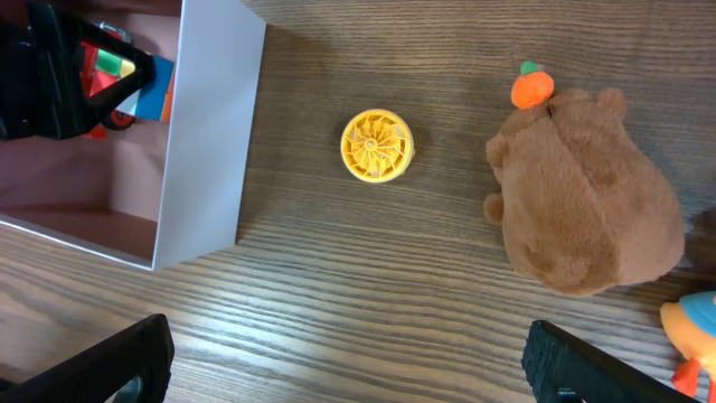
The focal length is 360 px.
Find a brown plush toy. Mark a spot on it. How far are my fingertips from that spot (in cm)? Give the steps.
Where the fingertips would meet: pixel (353, 333), depth ~ 9.5 cm
Brown plush toy: pixel (585, 207), depth ~ 16.2 cm
Ahead = object depth - fingertip depth = 16.2 - 9.5 = 6.7 cm
Right of the fingertips ~ 10.4 cm
Down from the fingertips ~ -3.1 cm
Total distance = sqrt(ahead**2 + right**2 + down**2) = sqrt(6.7**2 + 10.4**2 + (-3.1)**2) = 12.8 cm
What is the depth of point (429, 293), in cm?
27.6
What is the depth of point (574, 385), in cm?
7.5
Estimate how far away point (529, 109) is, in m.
0.209
